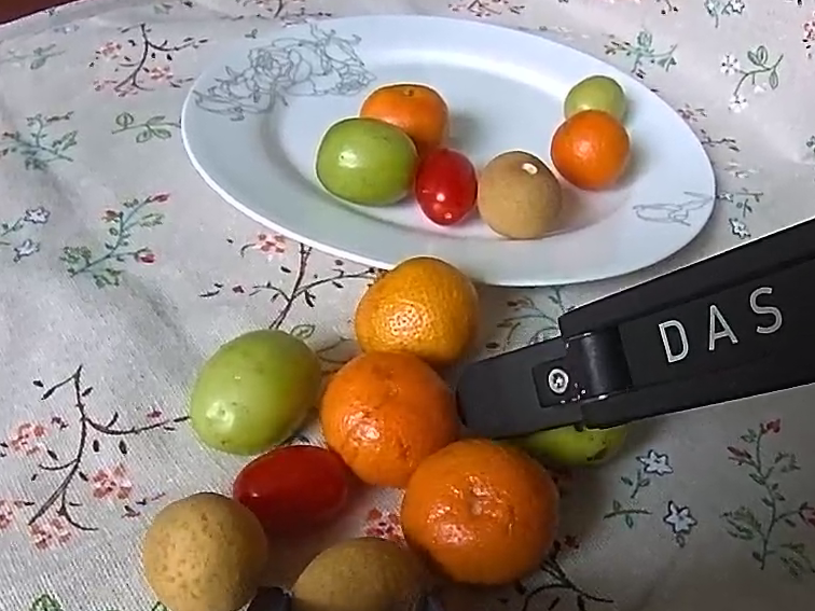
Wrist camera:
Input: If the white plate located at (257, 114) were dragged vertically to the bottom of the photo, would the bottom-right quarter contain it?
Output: no
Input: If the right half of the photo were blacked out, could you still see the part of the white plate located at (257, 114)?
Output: yes
